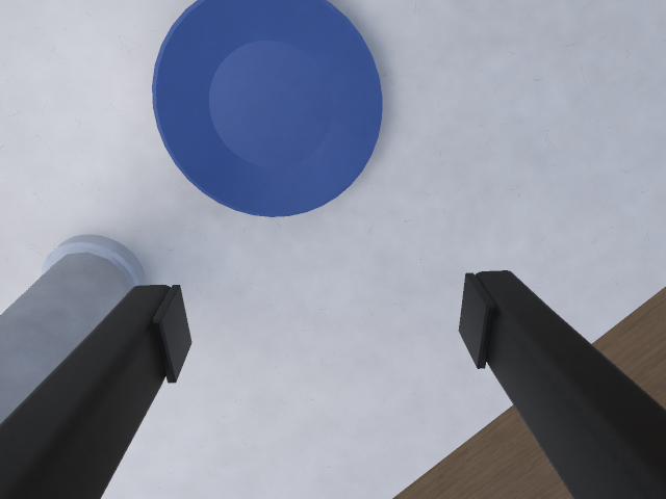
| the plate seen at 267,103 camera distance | 36.5 cm |
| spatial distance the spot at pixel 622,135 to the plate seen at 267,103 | 31.9 cm |
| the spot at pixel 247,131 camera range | 37.5 cm |
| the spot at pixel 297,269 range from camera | 44.4 cm |
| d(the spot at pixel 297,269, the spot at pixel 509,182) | 22.2 cm |
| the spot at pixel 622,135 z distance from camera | 39.7 cm |
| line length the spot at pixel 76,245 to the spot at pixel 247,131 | 18.9 cm |
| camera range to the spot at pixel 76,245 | 39.9 cm |
